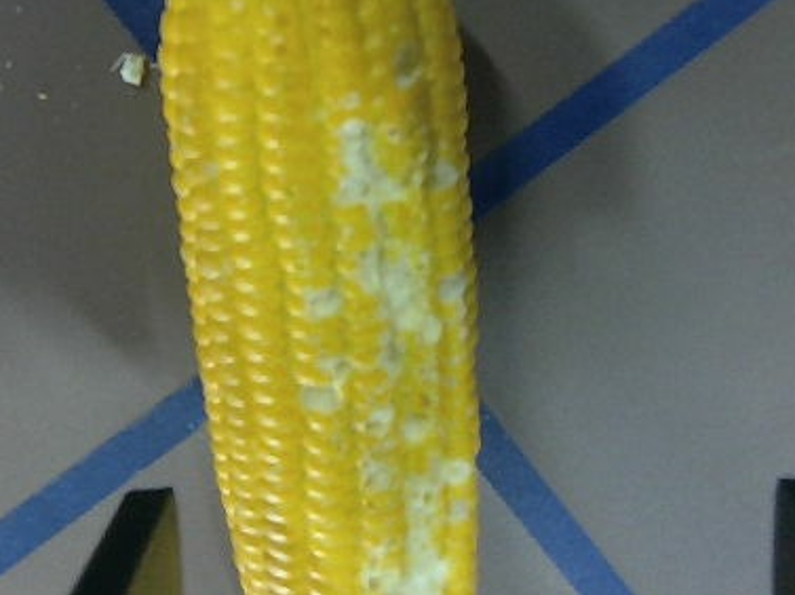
The lateral correction needed for the corn near (325,317) is to the left.
